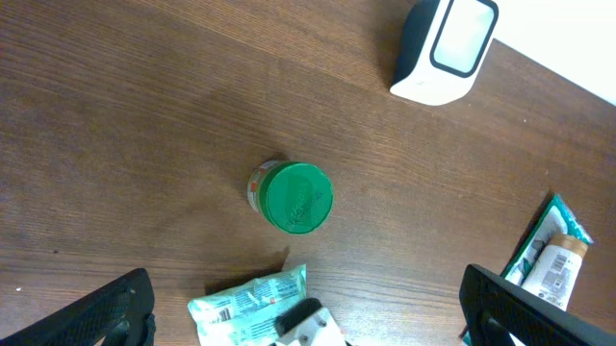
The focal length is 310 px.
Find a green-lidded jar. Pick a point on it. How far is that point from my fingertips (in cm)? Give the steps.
Where the fingertips would meet: at (306, 284), depth ≈ 9.5 cm
Green-lidded jar: at (290, 184), depth ≈ 27.7 cm
Ahead = object depth - fingertip depth = 27.7 - 9.5 = 18.2 cm
Right of the fingertips ≈ -1.6 cm
Down from the fingertips ≈ -2.5 cm
Total distance = √(ahead² + right² + down²) = √(18.2² + (-1.6)² + (-2.5)²) = 18.4 cm
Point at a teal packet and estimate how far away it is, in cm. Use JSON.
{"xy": [556, 221], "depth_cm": 54.4}
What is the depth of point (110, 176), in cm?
29.4
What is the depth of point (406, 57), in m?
0.385
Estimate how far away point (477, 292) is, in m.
0.086
